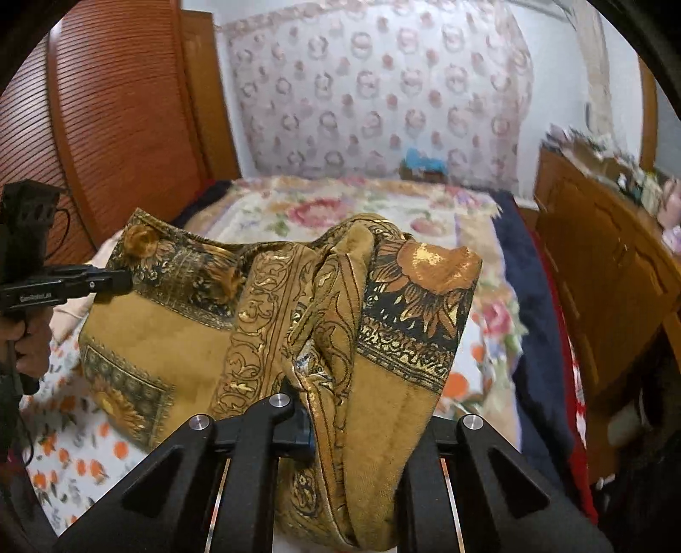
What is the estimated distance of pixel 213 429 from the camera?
0.061m

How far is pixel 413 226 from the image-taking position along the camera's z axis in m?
0.920

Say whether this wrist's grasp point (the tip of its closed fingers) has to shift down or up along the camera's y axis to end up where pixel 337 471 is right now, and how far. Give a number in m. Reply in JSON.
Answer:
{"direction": "down", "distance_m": 0.018}

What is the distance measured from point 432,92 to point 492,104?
434 mm

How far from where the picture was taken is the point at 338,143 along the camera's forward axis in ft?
6.003

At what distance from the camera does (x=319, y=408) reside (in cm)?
7.1

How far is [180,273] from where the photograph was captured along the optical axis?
6.88 inches

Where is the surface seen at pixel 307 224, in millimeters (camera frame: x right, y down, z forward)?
(-101, -223, 1003)

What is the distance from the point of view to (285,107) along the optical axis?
1730 millimetres

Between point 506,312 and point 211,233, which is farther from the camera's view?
point 211,233

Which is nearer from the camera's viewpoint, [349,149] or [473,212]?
[473,212]

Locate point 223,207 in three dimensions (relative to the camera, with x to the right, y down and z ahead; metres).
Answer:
(-0.522, -0.354, 1.131)

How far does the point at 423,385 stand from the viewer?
6.2 centimetres

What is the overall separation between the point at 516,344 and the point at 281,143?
7.055ft

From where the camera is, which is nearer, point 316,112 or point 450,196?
point 450,196

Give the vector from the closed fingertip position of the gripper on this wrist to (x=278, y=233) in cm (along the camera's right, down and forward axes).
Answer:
(-21.2, -22.1, 83.6)

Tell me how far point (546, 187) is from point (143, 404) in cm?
215.1

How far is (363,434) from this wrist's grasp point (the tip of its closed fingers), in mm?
69

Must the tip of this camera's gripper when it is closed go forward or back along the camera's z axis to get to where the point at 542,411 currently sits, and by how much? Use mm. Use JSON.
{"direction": "forward", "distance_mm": 212}

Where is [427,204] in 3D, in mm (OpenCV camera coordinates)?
(402, -331, 1038)

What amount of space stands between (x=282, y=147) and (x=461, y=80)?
1516 millimetres

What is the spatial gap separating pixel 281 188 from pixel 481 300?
1.109m

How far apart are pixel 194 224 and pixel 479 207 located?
1255 millimetres

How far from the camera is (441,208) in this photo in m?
1.011

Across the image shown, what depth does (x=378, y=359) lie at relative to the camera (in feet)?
0.232

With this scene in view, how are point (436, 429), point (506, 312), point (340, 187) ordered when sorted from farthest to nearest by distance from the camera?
point (340, 187), point (506, 312), point (436, 429)

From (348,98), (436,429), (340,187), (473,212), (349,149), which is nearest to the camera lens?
(436,429)
